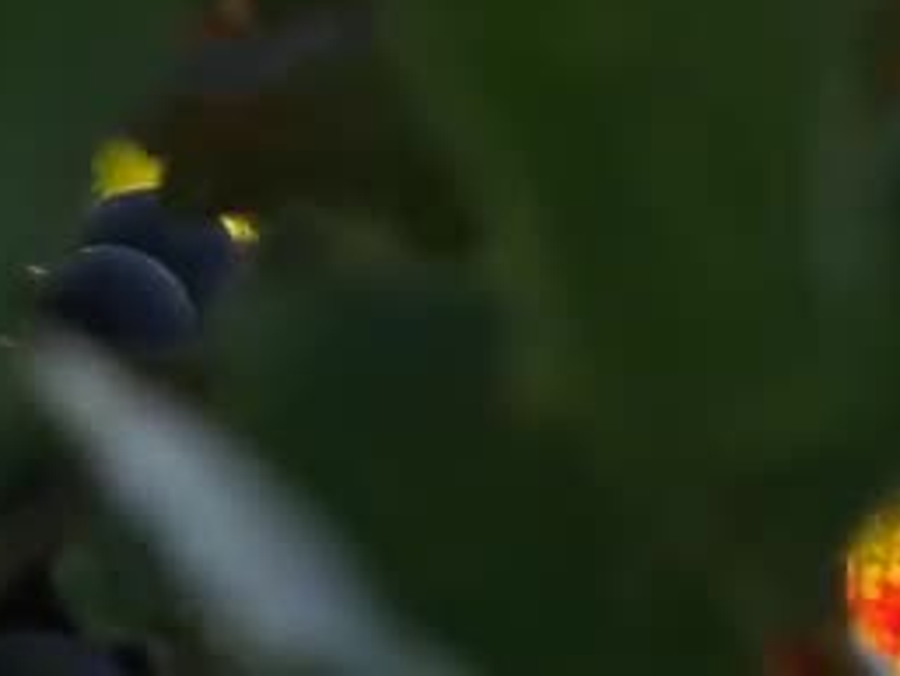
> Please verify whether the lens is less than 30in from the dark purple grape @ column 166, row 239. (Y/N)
Y
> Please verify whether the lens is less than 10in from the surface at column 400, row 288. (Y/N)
N
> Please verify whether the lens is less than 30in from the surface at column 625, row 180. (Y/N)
Y
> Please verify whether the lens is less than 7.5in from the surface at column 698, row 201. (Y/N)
N
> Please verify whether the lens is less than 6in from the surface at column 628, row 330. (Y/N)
N
